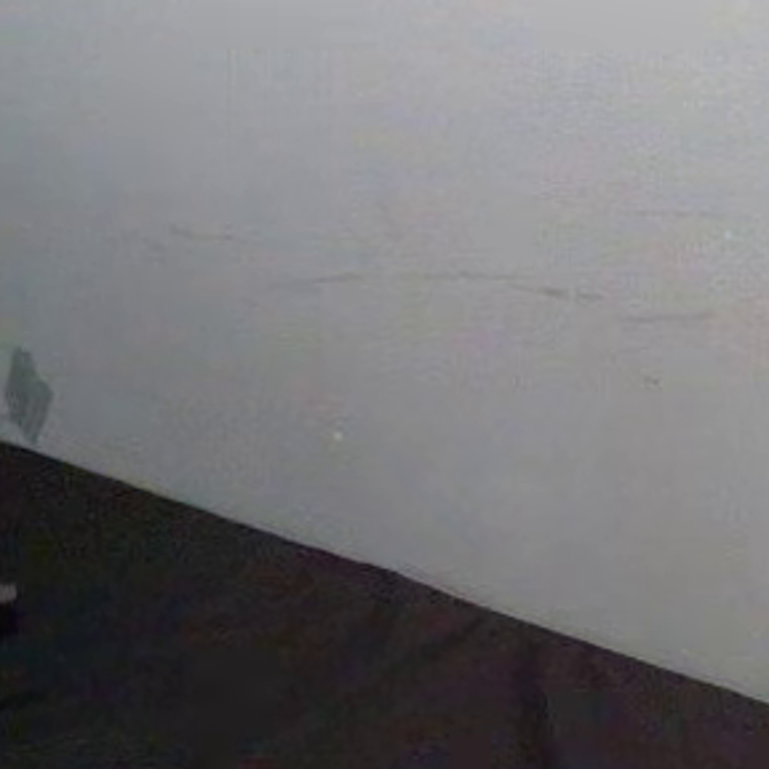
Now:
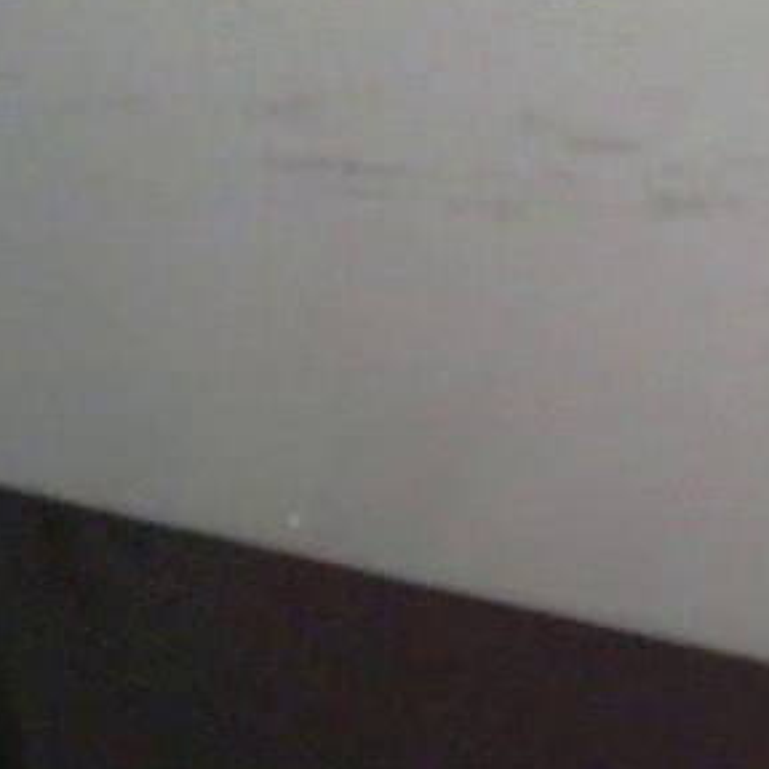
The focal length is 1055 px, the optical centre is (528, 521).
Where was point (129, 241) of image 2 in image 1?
[676, 431]
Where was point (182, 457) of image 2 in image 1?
[703, 616]
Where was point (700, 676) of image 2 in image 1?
out of view
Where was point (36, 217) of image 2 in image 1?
[596, 408]
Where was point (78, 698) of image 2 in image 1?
out of view
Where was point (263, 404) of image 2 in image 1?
out of view
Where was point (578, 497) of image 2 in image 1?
out of view
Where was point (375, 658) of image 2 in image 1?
out of view
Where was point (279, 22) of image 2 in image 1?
out of view
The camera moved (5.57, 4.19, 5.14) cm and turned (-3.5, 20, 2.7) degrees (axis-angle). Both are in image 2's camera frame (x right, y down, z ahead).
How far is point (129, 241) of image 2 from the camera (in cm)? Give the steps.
In image 1: (676, 431)
Lens distortion: small
With the camera's turn undone = (676, 431) rotated by (3.5, -20, -2.7) degrees = (297, 365)
Disparity in x = 297 − 129 = 168 px
Pixels from centre = 297 − 528 = -231 px
Depth = (focal length × move right − pixels from centre × move ahead) / disparity = (1055 × 5.57 − (-231) × 5.14) / 168 = (5876.35 − (-1187.34)) / 168 = 7063.69 / 168 = 42.0 cm
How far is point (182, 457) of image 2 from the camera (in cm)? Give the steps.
In image 1: (703, 616)
Lens distortion: small
With the camera's turn undone = (703, 616) rotated by (3.5, -20, -2.7) degrees = (334, 551)
Disparity in x = 334 − 182 = 152 px
Pixels from centre = 334 − 528 = -194 px
Depth = (focal length × move right − pixels from centre × move ahead) / disparity = (1055 × 5.57 − (-194) × 5.14) / 152 = (5876.35 − (-997.16)) / 152 = 6873.51 / 152 = 45.2 cm
